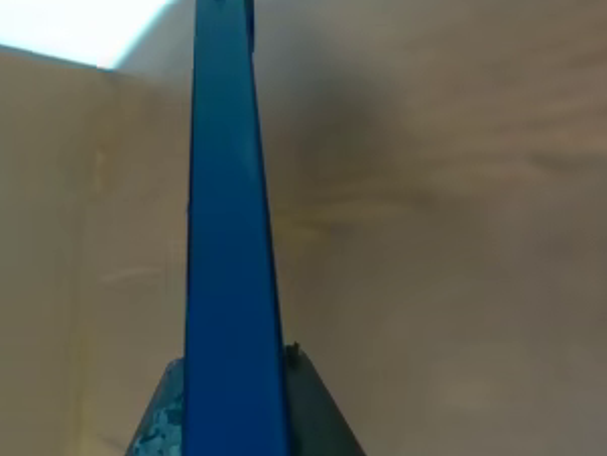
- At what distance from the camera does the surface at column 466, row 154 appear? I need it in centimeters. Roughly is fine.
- 36 cm
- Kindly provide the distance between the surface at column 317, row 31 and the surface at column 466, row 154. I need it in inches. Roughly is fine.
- 8 in
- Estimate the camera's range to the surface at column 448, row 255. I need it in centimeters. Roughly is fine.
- 36 cm
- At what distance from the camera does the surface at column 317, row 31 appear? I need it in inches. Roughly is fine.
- 20 in
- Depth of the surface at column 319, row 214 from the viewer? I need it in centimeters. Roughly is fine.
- 47 cm
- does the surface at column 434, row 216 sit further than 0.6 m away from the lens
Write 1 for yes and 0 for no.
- 0
